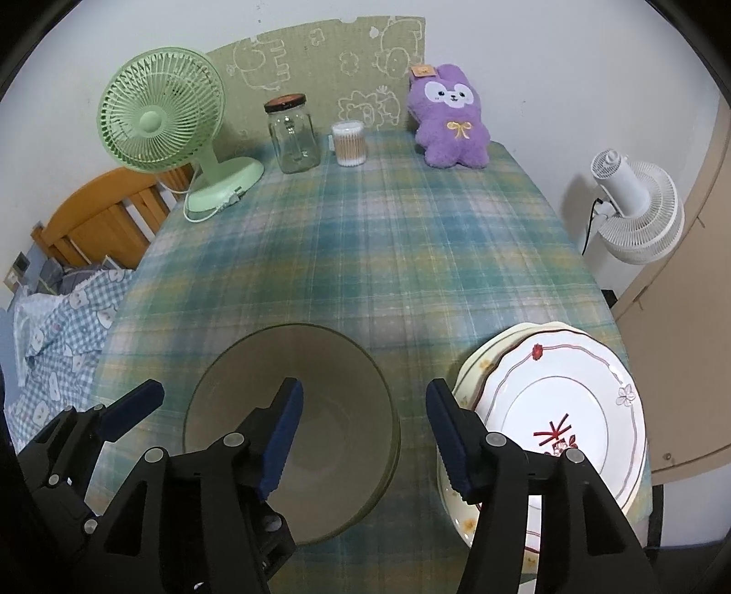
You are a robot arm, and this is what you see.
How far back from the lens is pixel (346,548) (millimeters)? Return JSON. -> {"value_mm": 166}
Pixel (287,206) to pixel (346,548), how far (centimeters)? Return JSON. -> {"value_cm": 43.6}
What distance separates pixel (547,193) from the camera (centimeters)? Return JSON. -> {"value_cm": 60.9}
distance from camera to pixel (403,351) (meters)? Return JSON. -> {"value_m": 0.259}
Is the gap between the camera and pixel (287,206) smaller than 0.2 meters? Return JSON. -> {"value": false}
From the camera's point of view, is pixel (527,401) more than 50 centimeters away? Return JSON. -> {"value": false}
